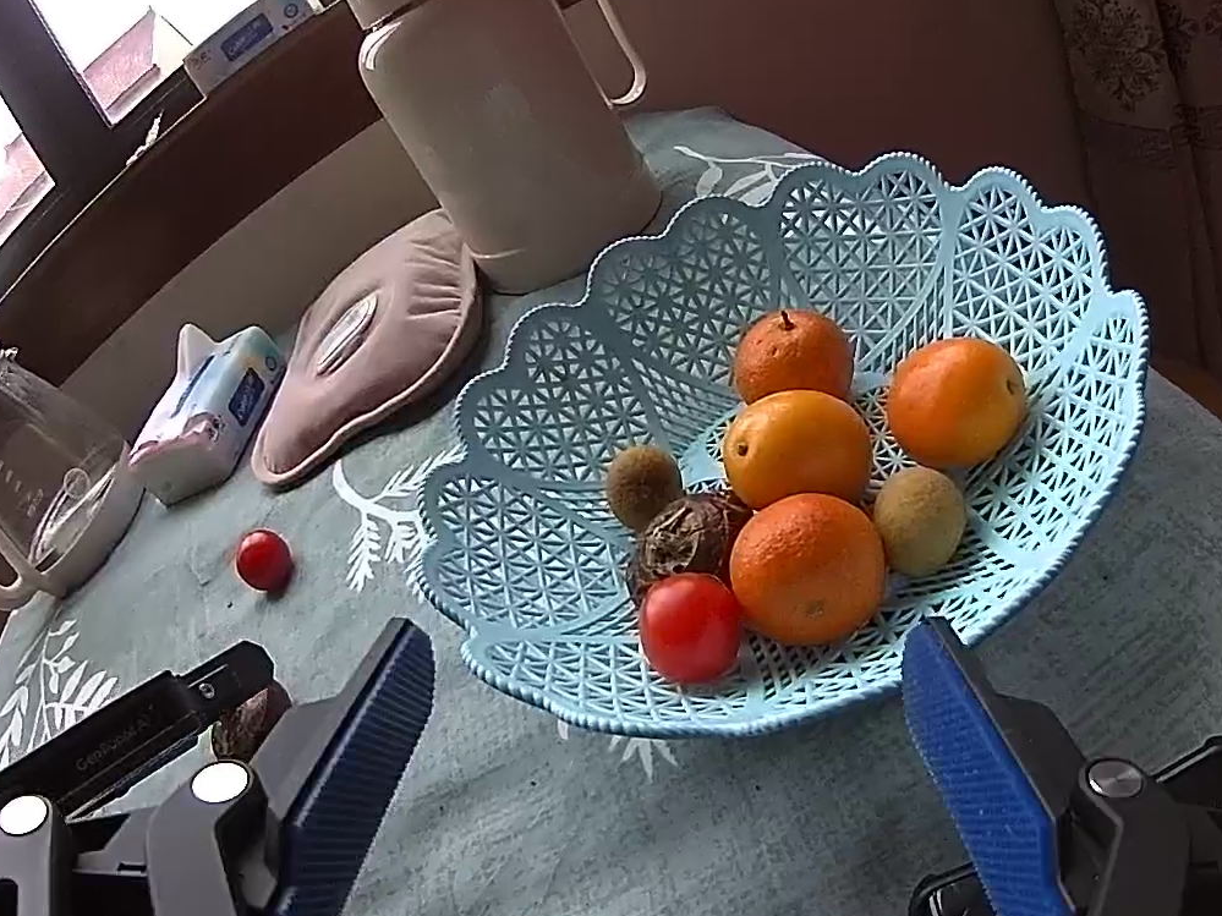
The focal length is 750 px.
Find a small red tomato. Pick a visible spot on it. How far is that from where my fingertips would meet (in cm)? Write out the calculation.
Where the fingertips would meet: pixel (666, 643), depth ≈ 12.9 cm
Small red tomato: pixel (692, 624), depth ≈ 17.7 cm
Ahead = object depth - fingertip depth = 17.7 - 12.9 = 4.8 cm
Right of the fingertips ≈ 0.7 cm
Down from the fingertips ≈ 0.9 cm
Total distance = √(ahead² + right² + down²) = √(4.8² + 0.7² + 0.9²) = 4.9 cm
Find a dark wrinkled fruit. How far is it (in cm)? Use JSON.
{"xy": [692, 536], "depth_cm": 20.4}
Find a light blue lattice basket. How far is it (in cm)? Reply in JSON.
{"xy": [889, 248], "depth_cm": 25.9}
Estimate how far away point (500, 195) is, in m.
0.41
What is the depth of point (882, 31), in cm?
67.1
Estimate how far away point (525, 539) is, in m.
0.24
